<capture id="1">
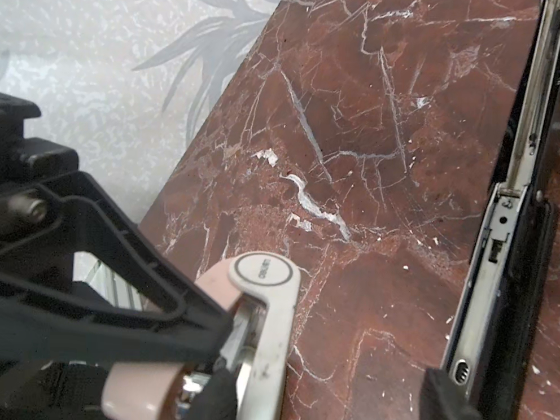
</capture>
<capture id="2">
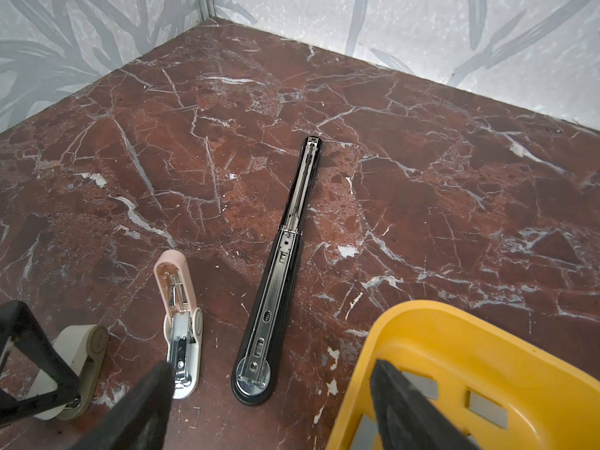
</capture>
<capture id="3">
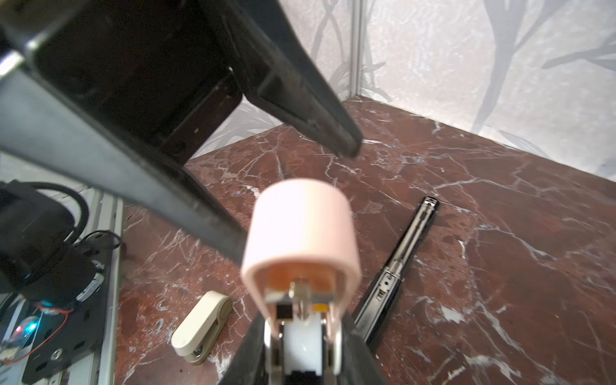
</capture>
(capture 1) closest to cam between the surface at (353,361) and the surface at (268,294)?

The surface at (268,294).

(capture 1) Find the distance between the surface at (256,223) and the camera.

Approximately 15.5 inches.

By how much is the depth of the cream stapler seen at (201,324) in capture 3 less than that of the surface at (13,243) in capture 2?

1.4 inches.

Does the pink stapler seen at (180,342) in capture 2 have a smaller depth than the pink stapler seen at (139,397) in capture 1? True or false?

False.

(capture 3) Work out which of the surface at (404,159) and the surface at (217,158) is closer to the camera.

The surface at (404,159).

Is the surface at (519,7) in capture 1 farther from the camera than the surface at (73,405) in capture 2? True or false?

True.

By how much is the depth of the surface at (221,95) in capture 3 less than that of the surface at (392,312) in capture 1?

5.2 inches.

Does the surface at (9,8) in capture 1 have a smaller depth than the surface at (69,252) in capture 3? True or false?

False.

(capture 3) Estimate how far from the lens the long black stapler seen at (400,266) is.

Approximately 10.0 inches.

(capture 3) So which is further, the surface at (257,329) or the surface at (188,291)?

The surface at (188,291).

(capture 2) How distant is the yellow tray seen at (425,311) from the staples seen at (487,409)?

Approximately 3.7 inches.

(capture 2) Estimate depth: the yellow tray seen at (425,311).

Approximately 7.6 inches.

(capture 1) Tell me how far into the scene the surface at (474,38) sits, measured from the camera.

Approximately 10.5 inches.

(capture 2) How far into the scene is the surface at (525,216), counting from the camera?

Approximately 12.9 inches.

